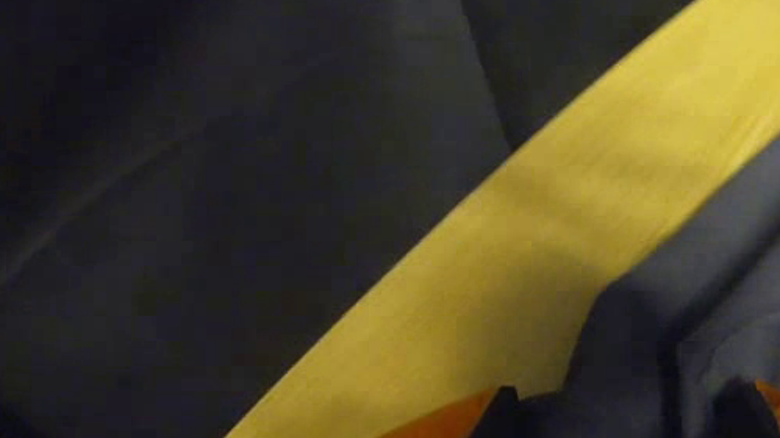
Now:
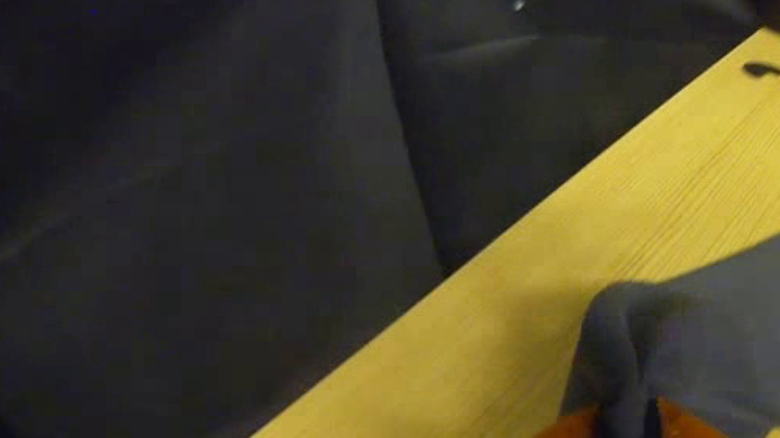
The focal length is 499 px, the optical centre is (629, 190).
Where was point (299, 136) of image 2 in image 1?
[362, 58]
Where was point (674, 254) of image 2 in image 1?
out of view
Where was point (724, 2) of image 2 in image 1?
out of view
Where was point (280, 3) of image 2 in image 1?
out of view
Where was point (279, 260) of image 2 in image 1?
[350, 199]
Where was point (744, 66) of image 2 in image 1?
out of view
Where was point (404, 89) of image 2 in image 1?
[469, 2]
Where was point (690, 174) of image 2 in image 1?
out of view
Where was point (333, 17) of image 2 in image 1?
out of view
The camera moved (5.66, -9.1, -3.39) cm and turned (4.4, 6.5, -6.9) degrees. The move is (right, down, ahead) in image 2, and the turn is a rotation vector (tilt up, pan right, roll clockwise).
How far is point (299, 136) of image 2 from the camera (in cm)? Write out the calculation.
In image 1: (362, 58)
Lens distortion: too large to triangulate
Estimated depth: about 46.6 cm
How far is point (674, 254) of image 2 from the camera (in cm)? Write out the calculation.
In image 1: out of view, so can't triangulate
Estimated depth: about 31.2 cm
